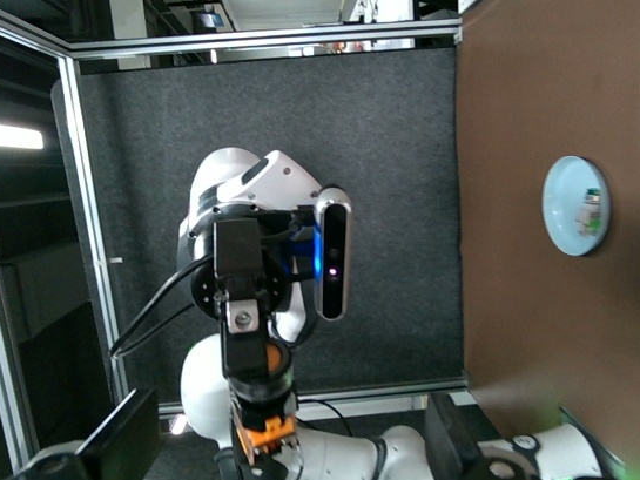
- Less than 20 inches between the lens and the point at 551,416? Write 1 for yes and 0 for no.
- 0
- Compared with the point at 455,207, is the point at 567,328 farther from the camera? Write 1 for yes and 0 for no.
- 0
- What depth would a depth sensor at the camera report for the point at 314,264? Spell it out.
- Fifteen inches.
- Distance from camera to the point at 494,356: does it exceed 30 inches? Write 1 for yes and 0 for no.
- 1
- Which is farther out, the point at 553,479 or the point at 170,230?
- The point at 170,230.
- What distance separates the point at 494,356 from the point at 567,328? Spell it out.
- Seventeen inches.
